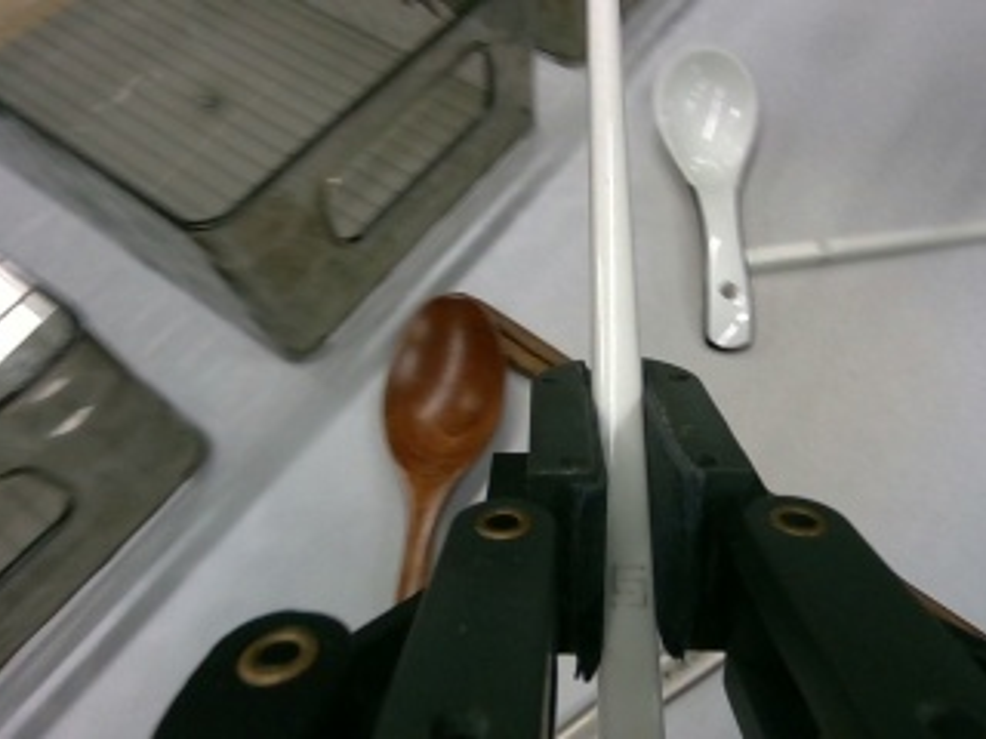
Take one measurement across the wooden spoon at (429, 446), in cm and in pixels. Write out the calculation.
True span ≈ 3.1 cm
Edges: (386, 443), (481, 450)
Span in pixels = √((481 − 386)² + (450 − 443)²) = 95 px
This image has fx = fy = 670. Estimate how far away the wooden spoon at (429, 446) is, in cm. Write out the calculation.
Distance from the camera = focal length × true span / span in pixels = 670 × 3.1 / 95 = 21.9 cm
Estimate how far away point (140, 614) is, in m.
0.198
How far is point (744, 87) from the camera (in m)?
0.277
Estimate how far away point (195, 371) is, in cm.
23.6
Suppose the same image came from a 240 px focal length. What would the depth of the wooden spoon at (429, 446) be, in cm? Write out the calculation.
Distance from the camera = focal length × true span / span in pixels = 240 × 3.1 / 95 = 7.8 cm
